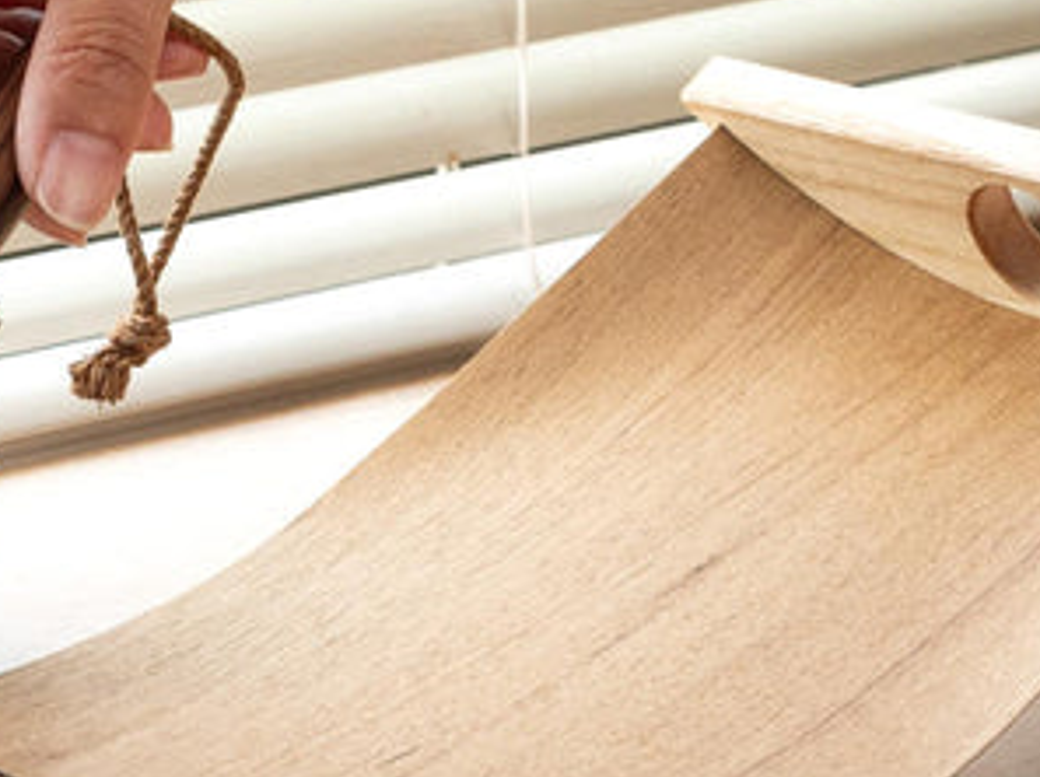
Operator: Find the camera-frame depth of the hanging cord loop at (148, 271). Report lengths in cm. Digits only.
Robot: 155.5
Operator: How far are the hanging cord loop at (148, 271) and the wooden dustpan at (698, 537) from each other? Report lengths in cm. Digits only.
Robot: 19.8
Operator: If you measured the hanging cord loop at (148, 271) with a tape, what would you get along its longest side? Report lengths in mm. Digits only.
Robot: 100
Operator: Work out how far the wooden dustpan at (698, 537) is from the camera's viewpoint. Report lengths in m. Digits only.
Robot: 1.652
